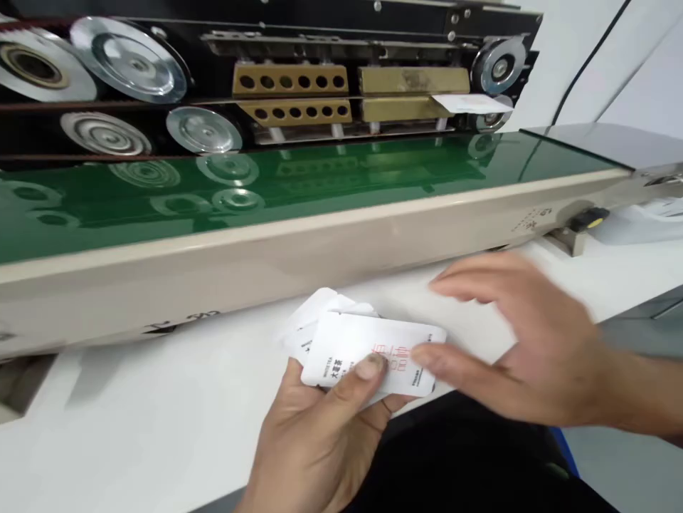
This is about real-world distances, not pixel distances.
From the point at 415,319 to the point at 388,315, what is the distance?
30mm

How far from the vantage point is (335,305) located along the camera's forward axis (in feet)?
0.54

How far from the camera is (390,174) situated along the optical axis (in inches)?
11.18

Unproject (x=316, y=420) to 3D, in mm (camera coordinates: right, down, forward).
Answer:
(-12, 115, 127)

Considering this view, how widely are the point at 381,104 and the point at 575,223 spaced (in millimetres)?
257

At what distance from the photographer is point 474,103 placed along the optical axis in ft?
0.60

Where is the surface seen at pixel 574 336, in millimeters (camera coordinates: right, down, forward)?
(96, 44, 74)

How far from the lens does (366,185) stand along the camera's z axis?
291 mm

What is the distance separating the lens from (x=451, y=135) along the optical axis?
254 millimetres

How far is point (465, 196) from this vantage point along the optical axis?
15.0 cm

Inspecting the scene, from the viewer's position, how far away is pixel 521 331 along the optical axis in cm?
8.5

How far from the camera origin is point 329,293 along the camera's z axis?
0.16 m

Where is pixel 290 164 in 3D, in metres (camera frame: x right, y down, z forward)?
(-0.050, -0.130, 0.261)

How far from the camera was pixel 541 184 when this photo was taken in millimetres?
154
